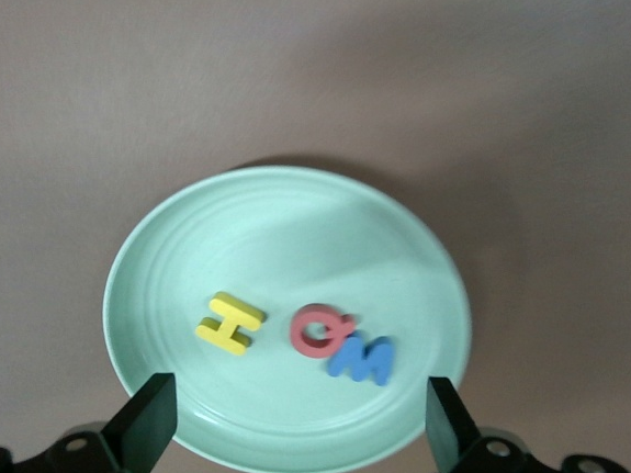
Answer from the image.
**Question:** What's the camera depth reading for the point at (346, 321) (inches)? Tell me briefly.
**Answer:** The point at (346, 321) sits about 9.8 inches away.

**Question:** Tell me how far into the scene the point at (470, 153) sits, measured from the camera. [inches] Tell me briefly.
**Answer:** 8.6 inches, roughly.

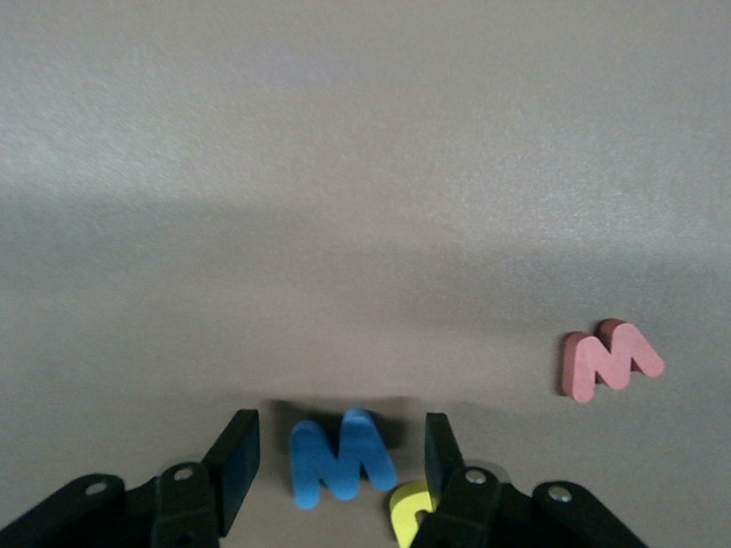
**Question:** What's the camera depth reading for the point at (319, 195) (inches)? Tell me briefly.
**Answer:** The point at (319, 195) sits about 6.1 inches away.

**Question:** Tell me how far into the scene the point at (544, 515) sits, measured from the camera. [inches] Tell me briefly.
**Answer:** 3.9 inches, roughly.

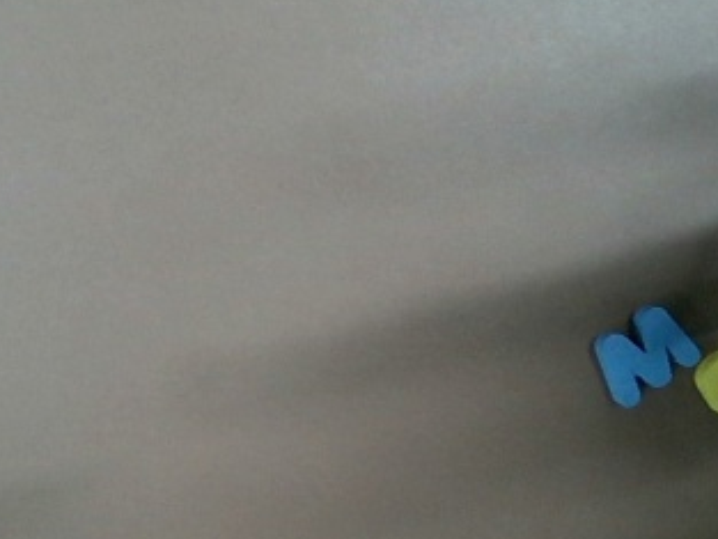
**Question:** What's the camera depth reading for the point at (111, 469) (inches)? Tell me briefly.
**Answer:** The point at (111, 469) sits about 13.5 inches away.

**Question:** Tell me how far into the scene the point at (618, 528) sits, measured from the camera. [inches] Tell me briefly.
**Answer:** 15.3 inches, roughly.

